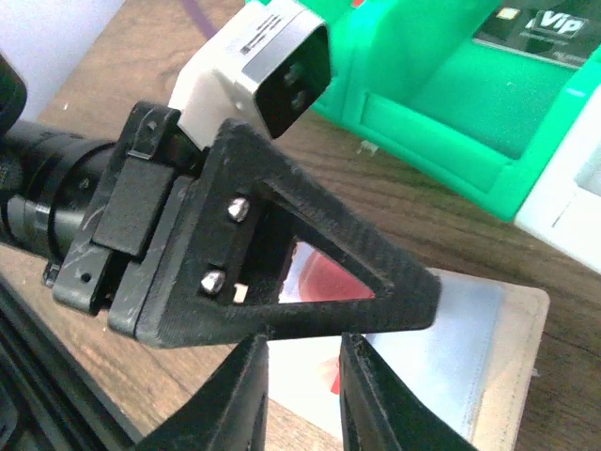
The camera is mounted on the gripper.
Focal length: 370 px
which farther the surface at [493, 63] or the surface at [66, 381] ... the surface at [66, 381]
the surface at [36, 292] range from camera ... 360mm
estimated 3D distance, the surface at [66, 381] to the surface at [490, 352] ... 318mm
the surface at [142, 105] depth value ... 111mm
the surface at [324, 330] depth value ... 103mm
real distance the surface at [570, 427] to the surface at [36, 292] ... 431mm
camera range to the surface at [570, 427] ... 164mm
